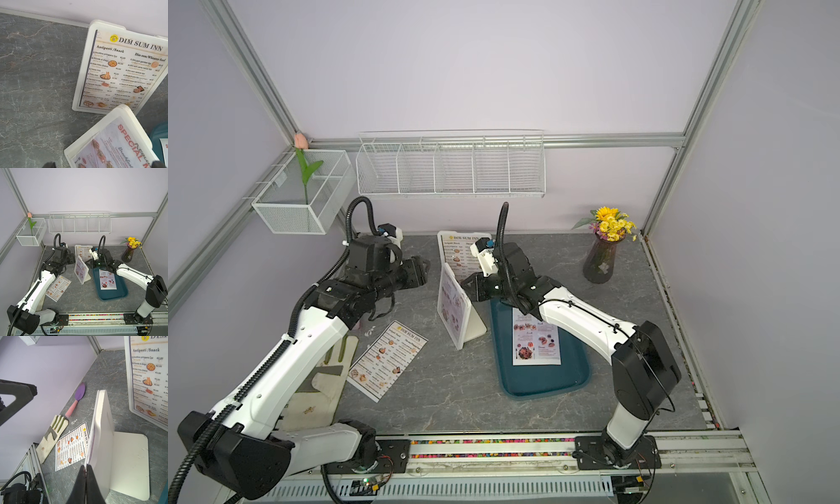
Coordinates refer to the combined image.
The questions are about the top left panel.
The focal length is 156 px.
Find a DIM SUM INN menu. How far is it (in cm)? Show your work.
Position in the image: (126, 69)
Opposite edges: (81, 64), (161, 81)
Size in pixels = √((161 - 81)² + (81 - 64)²) = 82 px
Actual size ≈ 16.9 cm
Distance from the camera = focal length · actual size / size in pixels = 156 · 16.9 / 82 = 32.2 cm
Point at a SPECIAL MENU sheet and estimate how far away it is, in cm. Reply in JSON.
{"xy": [107, 162], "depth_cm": 24.2}
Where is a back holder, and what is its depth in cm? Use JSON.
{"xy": [107, 24], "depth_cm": 23.3}
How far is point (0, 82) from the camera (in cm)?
36.7
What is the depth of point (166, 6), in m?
0.504
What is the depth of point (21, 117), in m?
0.348
